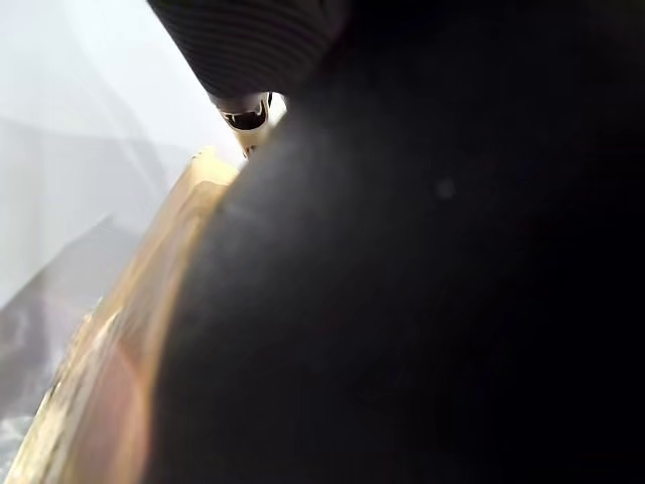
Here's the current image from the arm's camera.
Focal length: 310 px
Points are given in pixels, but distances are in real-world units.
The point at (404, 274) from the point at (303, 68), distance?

4.9 centimetres.

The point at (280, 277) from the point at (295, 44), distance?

5.0 centimetres.

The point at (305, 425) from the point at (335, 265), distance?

3.3 centimetres.

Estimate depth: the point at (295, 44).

6.4 centimetres.

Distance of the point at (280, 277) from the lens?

7.9 centimetres.

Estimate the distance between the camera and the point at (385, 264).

6.2 centimetres.

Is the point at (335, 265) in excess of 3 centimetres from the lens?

Yep.

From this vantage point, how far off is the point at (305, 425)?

6.4 centimetres.

